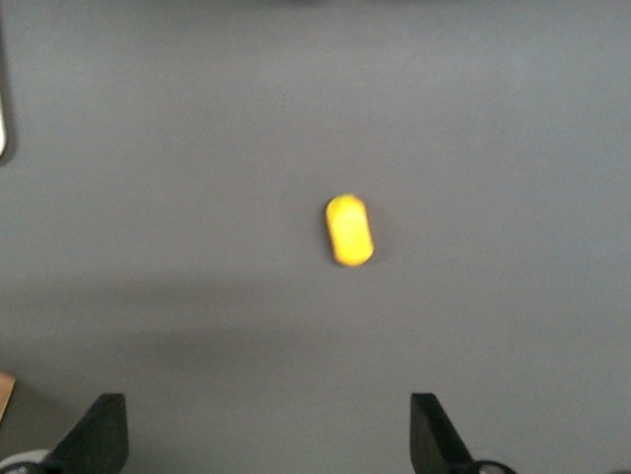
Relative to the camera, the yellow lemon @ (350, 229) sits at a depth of 21.3 inches.
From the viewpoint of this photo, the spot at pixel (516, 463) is 25.8 inches away.
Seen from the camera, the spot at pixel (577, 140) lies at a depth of 22.6 inches.
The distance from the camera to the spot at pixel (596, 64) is 21.9 inches.
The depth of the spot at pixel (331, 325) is 23.8 inches.
